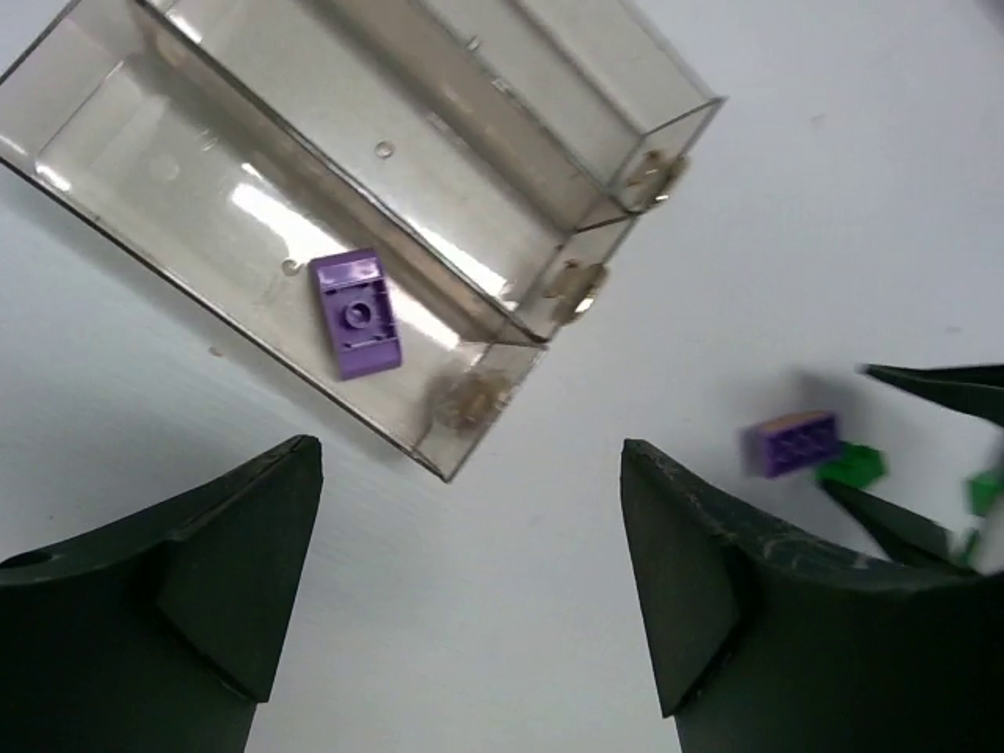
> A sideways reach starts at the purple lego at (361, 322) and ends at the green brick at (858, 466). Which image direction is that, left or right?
Right
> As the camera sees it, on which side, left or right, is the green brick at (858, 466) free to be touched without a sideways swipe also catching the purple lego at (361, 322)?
Right
